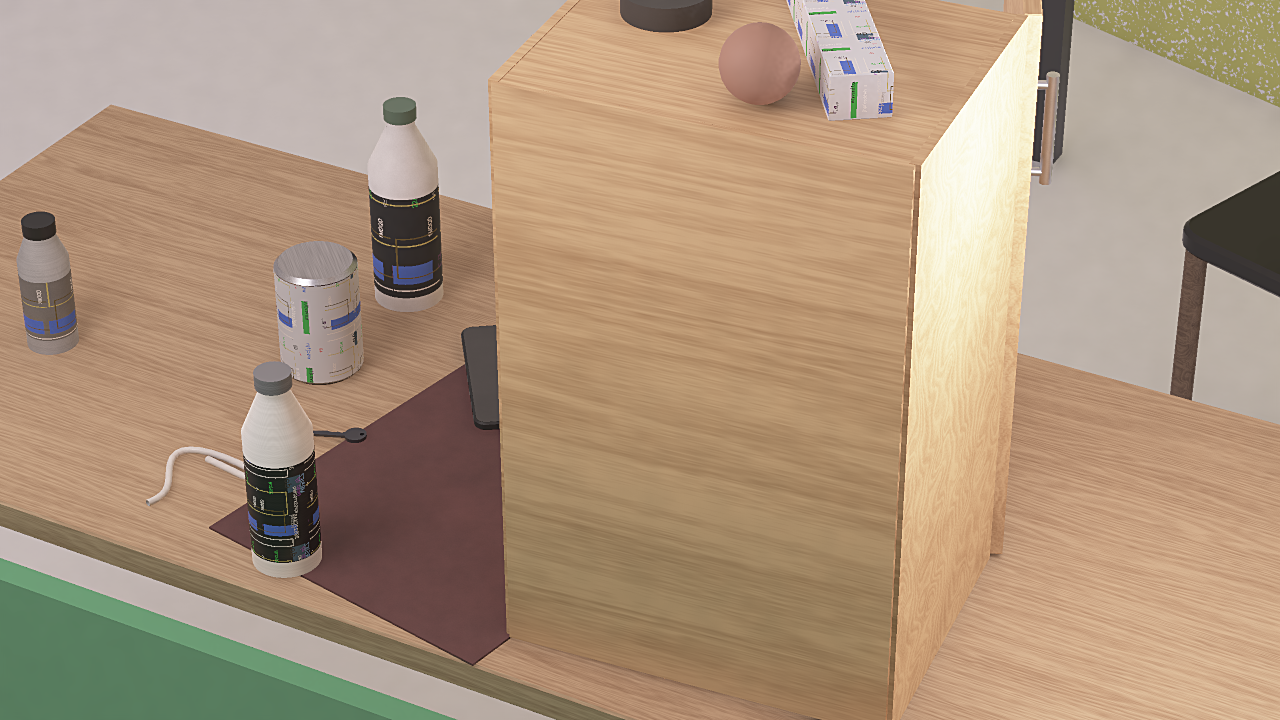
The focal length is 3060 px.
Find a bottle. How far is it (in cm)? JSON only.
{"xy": [280, 477], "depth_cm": 242.9}
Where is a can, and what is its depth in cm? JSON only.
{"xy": [319, 312], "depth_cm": 268.0}
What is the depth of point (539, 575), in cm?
236.9
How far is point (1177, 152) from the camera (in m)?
4.833
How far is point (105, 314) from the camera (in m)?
2.827
